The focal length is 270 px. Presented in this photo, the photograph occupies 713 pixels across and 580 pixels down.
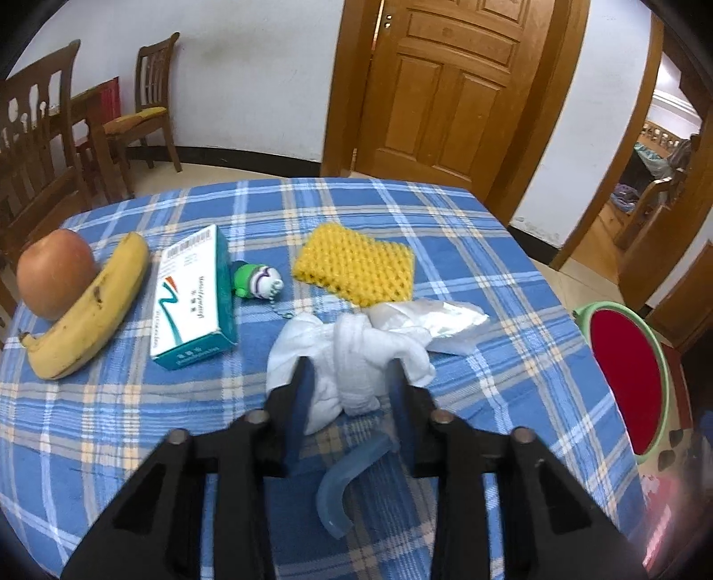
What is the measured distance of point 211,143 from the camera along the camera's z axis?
51.06 inches

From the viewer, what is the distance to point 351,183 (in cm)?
29.0

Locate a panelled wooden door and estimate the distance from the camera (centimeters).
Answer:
(450, 84), 97.0 centimeters

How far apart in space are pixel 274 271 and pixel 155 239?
0.135m

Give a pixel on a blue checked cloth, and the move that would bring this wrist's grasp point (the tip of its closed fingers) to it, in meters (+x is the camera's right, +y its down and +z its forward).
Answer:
[445, 267], offset (0.078, -0.058, 0.092)

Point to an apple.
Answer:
[55,272]

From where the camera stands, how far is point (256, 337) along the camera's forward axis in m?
0.154

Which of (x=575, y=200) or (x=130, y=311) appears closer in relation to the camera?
(x=130, y=311)

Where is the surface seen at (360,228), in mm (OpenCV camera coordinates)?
(6, -59, 237)

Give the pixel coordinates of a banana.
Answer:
(93,307)

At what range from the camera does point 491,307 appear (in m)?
0.201

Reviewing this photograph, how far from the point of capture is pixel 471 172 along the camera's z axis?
4.137 feet

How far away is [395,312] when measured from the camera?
5.68 inches

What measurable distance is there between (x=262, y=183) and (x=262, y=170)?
1.322m

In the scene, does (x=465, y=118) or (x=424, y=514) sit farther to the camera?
(x=465, y=118)

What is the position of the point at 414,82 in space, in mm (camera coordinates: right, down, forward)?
(301, -1043, 1024)

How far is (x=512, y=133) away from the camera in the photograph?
1.013 metres

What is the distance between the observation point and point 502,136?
3.436ft

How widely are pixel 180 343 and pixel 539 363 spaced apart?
23.8cm

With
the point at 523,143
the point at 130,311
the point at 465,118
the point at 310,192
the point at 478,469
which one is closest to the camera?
the point at 478,469

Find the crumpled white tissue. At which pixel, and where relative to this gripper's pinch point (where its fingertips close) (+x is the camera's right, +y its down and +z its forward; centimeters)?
(356, 352), offset (0.2, -1.0, -1.5)

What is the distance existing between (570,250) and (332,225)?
1.512 m
